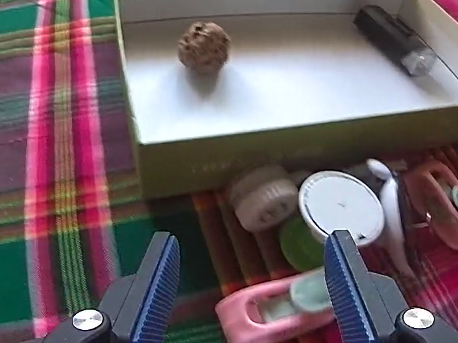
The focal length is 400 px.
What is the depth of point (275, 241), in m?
0.167
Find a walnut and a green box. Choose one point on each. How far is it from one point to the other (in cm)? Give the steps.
Walnut: pixel (204, 43), depth ≈ 21.4 cm
Green box: pixel (303, 93), depth ≈ 23.3 cm
Gap in the image plane ≈ 6.1 cm
Depth gap = 23.3 - 21.4 = 1.9 cm
Straight-line distance = √(gap in the image plane² + depth gap²) = √(6.1² + 1.9²) = 6.4 cm
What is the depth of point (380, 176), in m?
0.162
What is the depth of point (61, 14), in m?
0.257
